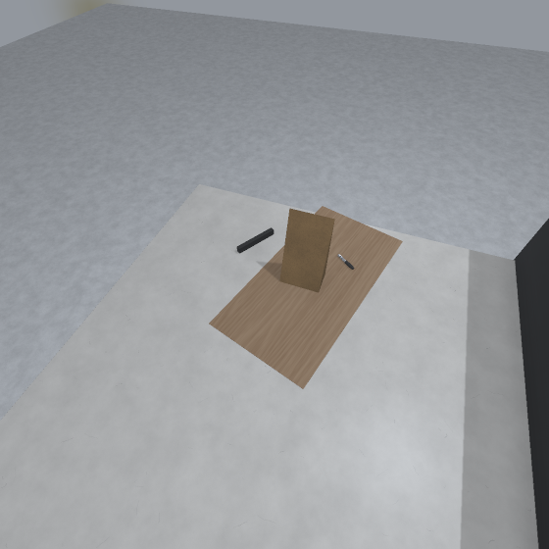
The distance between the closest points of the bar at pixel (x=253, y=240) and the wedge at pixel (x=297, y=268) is 10.9 centimeters.
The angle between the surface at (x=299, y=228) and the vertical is 18 deg.
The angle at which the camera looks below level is 52 deg.
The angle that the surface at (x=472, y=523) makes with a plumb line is 90 deg.
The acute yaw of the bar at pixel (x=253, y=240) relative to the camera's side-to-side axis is 38 deg.
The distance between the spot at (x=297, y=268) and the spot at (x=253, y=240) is 17.2 centimeters.
